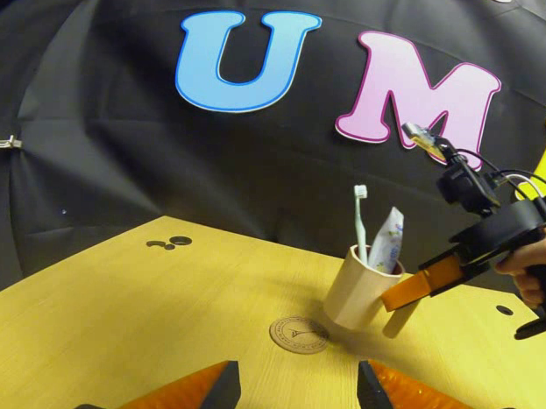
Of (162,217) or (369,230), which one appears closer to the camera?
(369,230)

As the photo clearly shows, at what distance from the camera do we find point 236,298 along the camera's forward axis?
1.484 ft

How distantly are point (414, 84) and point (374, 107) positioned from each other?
11.6cm

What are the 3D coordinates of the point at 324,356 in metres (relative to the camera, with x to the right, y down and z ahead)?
(0.066, 0.233, 0.323)

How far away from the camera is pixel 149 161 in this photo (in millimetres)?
703

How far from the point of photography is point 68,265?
0.426m

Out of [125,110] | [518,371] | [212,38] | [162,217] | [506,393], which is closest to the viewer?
[506,393]

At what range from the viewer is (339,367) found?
30.2 cm

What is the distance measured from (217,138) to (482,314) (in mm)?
810

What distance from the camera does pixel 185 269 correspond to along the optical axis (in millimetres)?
525

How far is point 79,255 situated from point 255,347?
1.380 ft

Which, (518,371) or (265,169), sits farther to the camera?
(265,169)

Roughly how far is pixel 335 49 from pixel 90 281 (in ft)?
2.306

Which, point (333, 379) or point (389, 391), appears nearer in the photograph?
point (389, 391)

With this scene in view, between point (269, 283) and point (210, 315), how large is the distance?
168 mm

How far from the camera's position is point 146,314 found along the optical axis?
356mm

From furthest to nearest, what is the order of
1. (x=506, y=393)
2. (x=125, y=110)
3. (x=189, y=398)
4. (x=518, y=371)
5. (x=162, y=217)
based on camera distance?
(x=162, y=217) > (x=125, y=110) > (x=518, y=371) > (x=506, y=393) > (x=189, y=398)

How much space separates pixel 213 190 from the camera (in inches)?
28.23

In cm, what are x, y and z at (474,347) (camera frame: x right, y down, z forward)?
(37.0, 28.9, 35.3)

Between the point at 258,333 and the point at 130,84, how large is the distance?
0.745 m

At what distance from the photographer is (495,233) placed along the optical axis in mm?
198

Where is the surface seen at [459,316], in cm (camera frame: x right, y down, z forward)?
(41.1, 27.1, 47.2)

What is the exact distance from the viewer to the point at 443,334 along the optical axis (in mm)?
393
